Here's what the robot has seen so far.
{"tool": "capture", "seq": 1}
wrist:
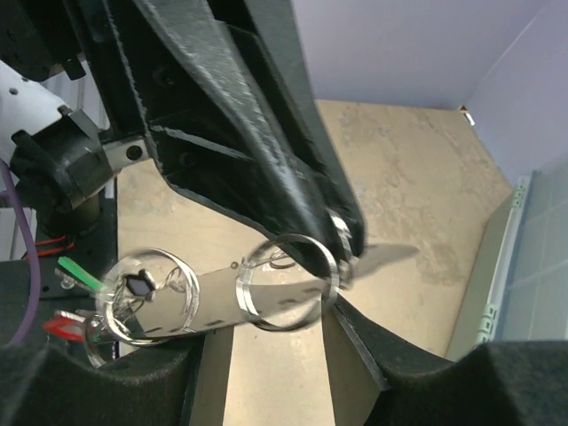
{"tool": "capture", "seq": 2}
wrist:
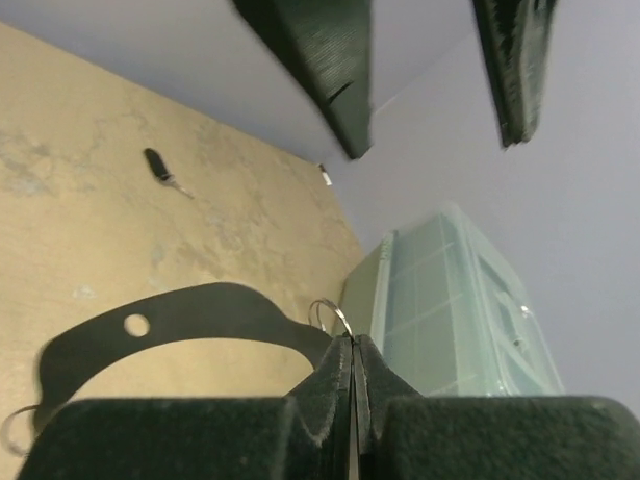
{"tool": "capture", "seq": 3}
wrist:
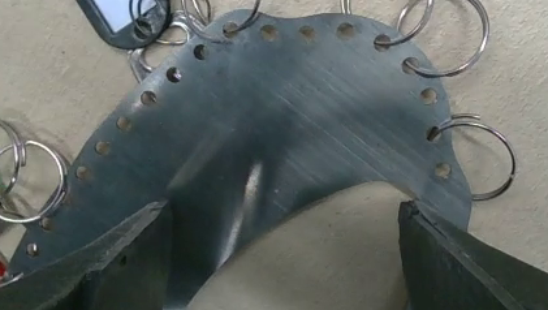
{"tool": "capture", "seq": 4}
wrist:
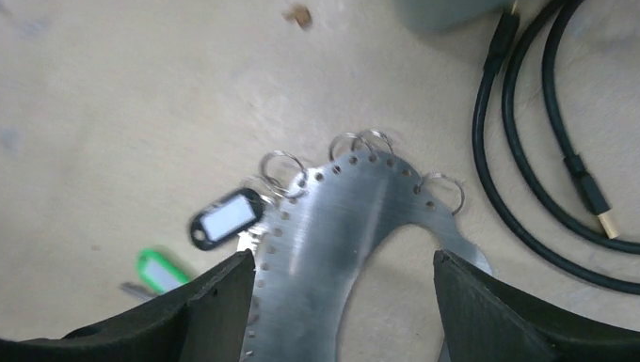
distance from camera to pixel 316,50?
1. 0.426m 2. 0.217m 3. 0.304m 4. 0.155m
2.
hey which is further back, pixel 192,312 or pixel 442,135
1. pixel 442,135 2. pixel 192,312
1.
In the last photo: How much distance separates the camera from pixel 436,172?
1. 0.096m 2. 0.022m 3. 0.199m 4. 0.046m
3.
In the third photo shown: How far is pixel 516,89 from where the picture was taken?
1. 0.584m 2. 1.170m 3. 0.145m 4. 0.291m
3.
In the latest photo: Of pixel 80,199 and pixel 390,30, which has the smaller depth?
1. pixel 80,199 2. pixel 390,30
2.
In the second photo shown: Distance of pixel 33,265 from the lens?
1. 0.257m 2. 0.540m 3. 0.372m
3.
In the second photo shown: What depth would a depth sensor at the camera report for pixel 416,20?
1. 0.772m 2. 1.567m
1.
